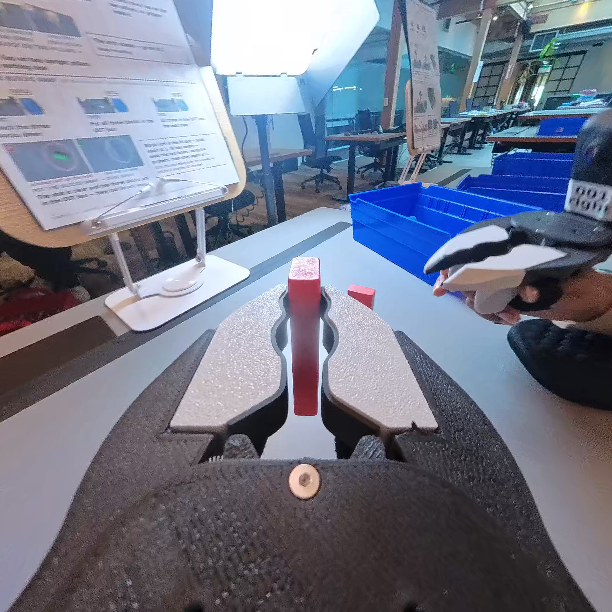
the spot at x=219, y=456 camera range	6.3 cm.
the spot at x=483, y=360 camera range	31.3 cm.
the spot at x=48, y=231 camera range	29.1 cm.
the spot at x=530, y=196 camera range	65.5 cm.
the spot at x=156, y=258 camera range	209.5 cm.
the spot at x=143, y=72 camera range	34.5 cm.
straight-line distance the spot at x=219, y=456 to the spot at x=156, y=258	239.4 cm.
